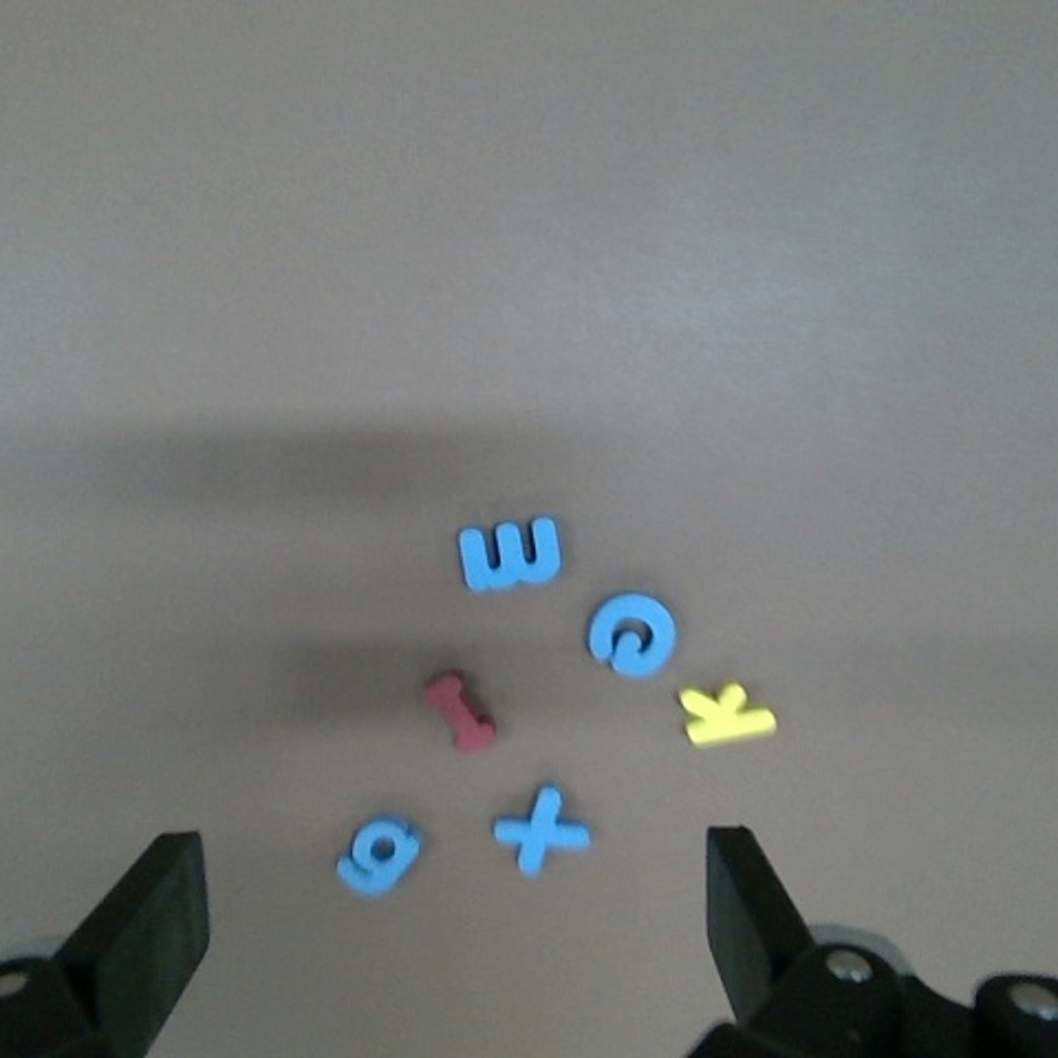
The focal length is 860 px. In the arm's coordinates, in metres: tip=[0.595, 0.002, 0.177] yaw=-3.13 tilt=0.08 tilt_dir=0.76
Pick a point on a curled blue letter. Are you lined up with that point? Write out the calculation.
Curled blue letter: at (633, 655)
Going straight down, the gripper lands at: (507, 613)
Gap right in the picture ≈ 0.048 m
Gap up in the picture ≈ -0.016 m
Picture right, in the arm's axes = (cos(yaw), sin(yaw)) = (cos(-3.13), sin(-3.13)) = (-1.000, -0.012)
Picture up, in the arm's axes = (-sin(yaw), cos(yaw)) = (0.012, -1.000)
Move = gap right * picture right + gap up * picture up = 0.048 * (-1.000, -0.012) + (-0.016) * (0.012, -1.000) = (-0.048, 0.015) m
Target = tip + move = (0.595, 0.002) + (-0.048, 0.015) = (0.547, 0.017) m
Distance to move = sqrt((-0.048)^2 + 0.015^2) = 0.050 m
Lined up (within 0.02 m)? 0.050 >= 0.02, so no
